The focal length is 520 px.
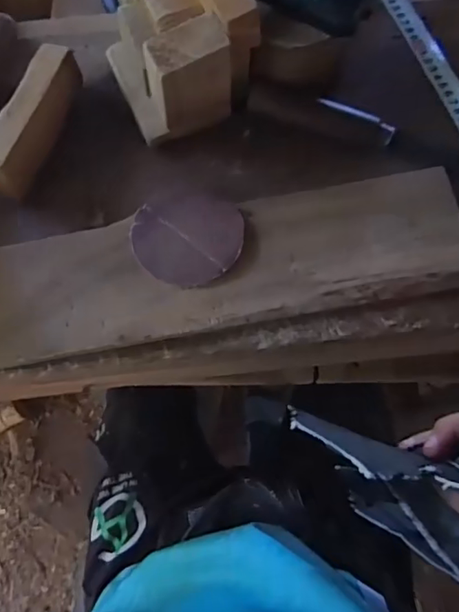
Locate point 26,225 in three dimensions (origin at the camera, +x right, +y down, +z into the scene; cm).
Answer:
(-17.9, -7.1, 44.4)

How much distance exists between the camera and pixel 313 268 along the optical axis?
428mm

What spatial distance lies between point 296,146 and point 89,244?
20.9 centimetres

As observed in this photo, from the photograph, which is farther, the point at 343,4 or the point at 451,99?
the point at 451,99

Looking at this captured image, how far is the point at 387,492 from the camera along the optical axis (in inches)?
12.83

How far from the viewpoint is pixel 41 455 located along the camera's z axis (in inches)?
43.34

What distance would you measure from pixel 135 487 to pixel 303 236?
308mm

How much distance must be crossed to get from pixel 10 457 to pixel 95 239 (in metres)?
0.847

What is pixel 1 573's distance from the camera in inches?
41.40

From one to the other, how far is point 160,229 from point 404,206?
0.663ft

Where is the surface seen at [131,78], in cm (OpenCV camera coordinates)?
(-9.3, -21.5, 47.7)

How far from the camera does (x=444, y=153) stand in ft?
1.479

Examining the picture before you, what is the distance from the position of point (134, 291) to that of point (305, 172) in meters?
0.191

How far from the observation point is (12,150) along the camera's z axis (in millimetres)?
410

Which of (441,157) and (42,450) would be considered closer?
(441,157)

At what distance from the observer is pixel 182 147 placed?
0.480 metres

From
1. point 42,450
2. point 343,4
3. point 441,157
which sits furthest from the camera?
point 42,450

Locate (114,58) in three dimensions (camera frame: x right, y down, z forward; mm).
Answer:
(-112, -241, 490)

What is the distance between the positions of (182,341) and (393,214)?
202mm

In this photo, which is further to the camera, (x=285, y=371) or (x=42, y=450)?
(x=42, y=450)

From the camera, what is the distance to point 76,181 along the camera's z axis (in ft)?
1.515

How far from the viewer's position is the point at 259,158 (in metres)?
0.483

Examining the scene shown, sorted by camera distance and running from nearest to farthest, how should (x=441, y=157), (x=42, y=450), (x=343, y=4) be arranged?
(x=343, y=4) → (x=441, y=157) → (x=42, y=450)
